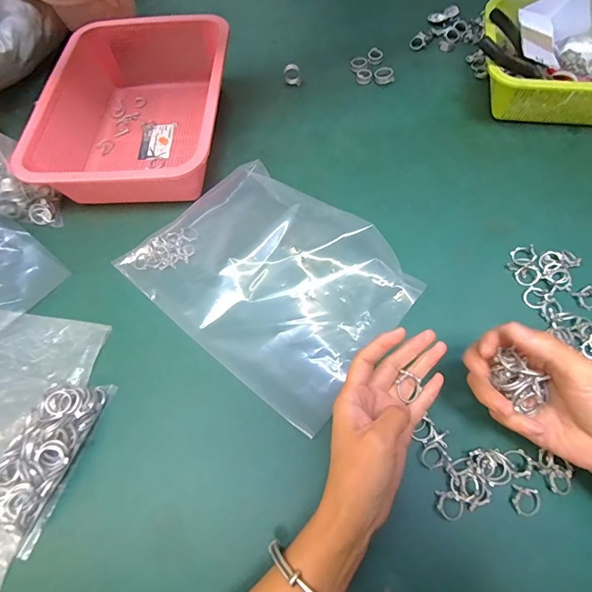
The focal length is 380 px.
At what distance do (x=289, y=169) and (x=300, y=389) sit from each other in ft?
0.970

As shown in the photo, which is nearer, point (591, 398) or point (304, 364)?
point (591, 398)

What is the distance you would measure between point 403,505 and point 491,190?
36.0 cm

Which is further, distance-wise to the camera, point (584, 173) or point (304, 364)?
point (584, 173)

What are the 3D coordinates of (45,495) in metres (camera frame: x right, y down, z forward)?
(-0.212, 0.169, 0.323)

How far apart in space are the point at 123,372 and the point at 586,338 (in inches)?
17.71

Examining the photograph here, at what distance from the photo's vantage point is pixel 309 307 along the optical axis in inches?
15.11

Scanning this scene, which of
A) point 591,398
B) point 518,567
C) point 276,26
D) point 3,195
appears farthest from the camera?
point 276,26

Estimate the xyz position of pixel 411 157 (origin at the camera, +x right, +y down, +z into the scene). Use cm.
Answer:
(15.2, -18.1, 50.1)

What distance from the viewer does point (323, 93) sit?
566 mm

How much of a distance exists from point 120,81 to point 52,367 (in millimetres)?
450

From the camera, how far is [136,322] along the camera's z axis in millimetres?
404

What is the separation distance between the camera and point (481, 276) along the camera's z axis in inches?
16.18

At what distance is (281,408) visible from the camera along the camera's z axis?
347 mm

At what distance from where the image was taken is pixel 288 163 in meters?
0.513

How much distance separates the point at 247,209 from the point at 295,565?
34.5cm

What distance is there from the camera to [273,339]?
0.381 meters

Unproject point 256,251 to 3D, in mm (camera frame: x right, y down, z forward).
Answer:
(-43, -48, 413)

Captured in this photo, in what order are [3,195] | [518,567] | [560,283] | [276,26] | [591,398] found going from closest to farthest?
1. [591,398]
2. [518,567]
3. [560,283]
4. [3,195]
5. [276,26]

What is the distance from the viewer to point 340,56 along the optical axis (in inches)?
23.40

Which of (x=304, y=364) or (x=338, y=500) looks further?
(x=304, y=364)

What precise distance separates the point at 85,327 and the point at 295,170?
12.39 inches

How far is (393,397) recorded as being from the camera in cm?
30.0
